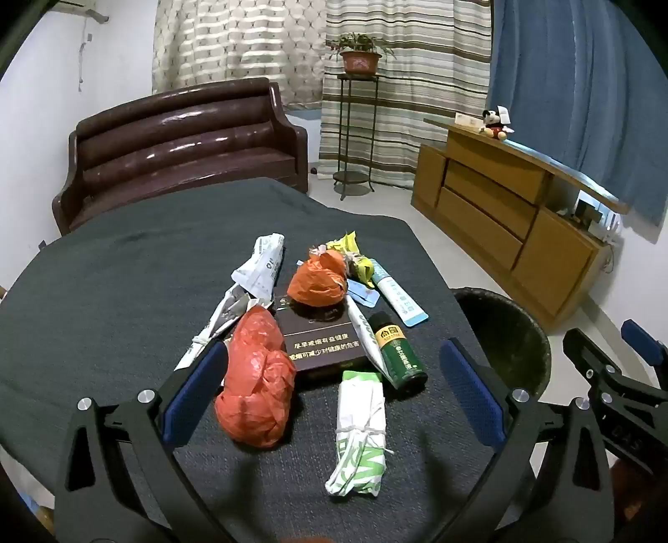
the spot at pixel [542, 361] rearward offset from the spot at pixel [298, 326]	0.09m
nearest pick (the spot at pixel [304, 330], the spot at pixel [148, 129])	the spot at pixel [304, 330]
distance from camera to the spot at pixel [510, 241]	1.01m
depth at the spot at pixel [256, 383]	0.13m
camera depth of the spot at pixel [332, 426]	0.14m
